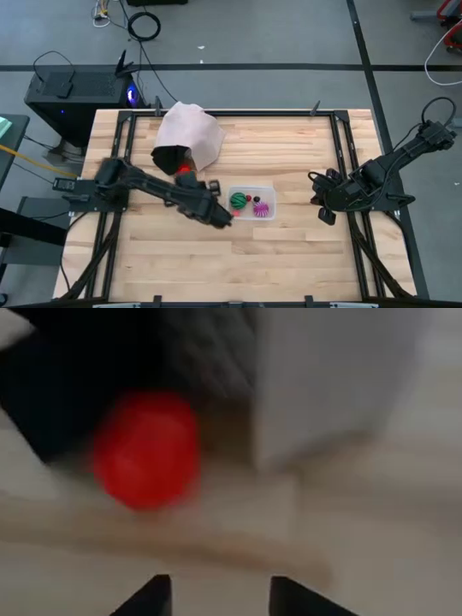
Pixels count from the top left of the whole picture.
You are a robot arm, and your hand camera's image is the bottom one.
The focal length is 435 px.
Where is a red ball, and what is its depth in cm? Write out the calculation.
Pixel: (142, 446)
Edge pixels: (142, 391), (142, 511)
Size in the image = 511 - 391 = 120 px
Physical size ≈ 6.0 cm
Depth = focal length × physical size / size in the image = 435 × 6.0 / 120 = 21.8 cm
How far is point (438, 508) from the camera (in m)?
0.241
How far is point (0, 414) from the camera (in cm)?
27.8
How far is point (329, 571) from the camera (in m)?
0.232
